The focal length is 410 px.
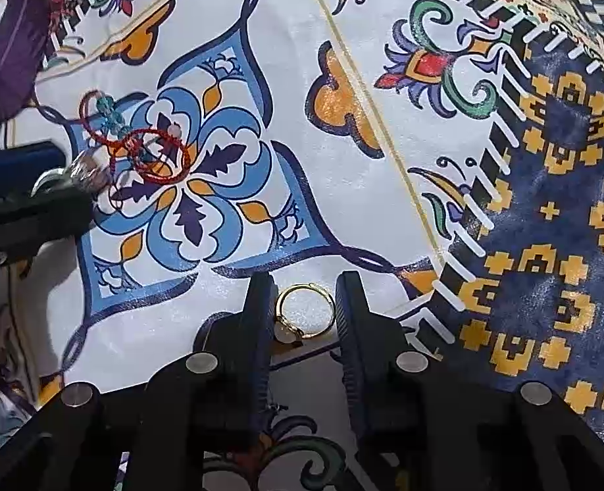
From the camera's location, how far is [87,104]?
14.5 cm

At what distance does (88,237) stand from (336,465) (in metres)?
0.110

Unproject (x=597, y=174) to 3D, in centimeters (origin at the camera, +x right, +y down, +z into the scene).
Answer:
(10.0, -2.0, 11.0)

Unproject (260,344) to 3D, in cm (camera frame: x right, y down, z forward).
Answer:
(-0.9, 2.3, 9.1)

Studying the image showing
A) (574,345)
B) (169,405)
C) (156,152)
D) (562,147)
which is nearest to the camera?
(169,405)

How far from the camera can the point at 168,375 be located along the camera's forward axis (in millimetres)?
76

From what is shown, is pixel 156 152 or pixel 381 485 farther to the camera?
pixel 156 152

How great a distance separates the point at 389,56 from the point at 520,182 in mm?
63

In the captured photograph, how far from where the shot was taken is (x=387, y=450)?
72mm

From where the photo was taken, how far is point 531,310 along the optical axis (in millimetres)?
101

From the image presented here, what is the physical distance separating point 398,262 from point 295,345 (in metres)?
0.041

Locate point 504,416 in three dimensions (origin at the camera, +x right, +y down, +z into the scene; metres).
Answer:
(0.040, 0.036, 0.069)

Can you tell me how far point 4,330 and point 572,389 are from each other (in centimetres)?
18.1

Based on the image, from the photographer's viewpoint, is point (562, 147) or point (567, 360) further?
point (562, 147)

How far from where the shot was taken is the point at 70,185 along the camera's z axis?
0.129 m

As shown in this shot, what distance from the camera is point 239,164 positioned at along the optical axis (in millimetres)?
138

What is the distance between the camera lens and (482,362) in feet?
0.322

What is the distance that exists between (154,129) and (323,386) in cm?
10.8

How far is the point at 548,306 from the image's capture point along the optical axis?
0.324ft

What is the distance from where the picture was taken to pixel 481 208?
0.125 metres

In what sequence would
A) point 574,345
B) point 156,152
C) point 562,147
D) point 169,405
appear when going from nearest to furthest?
point 169,405
point 574,345
point 562,147
point 156,152

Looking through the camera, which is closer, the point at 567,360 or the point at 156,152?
the point at 567,360

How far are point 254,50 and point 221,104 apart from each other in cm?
2.3
